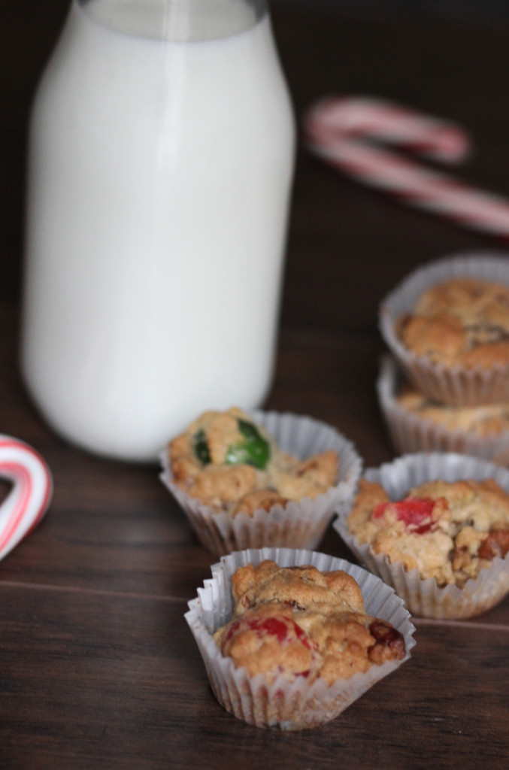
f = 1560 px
Operator: What's the depth of the muffin at (295, 635) in this frame?
Robot: Approx. 0.339 meters.
Operator: Depth reading at the mini muffin in paper liner at (282, 692)?
Robot: Approx. 0.335 meters.
Operator: which of the red candied cherry at (269, 644) and the point at (205, 143) does the camera see from farther away
Robot: The point at (205, 143).
Operator: How much distance separates the camera from the point at (333, 605)?
Robot: Approx. 0.351 meters.
Operator: the point at (475, 441) further than 0.19 meters from cam
(yes/no)
Robot: Yes.
Operator: How far off is the point at (180, 186) from whoever took this picture?
Robot: Approx. 0.389 meters.
Operator: What is the distance between the muffin at (295, 635) and the point at (205, 143), measured point to point?
Robot: Approx. 0.125 meters.
